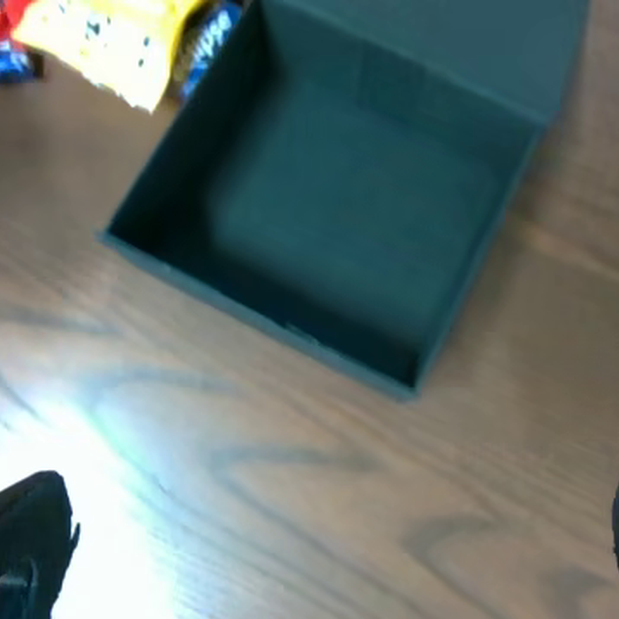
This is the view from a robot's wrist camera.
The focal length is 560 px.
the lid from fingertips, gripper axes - 0.105 m to the right, 0.077 m up, 0.329 m forward
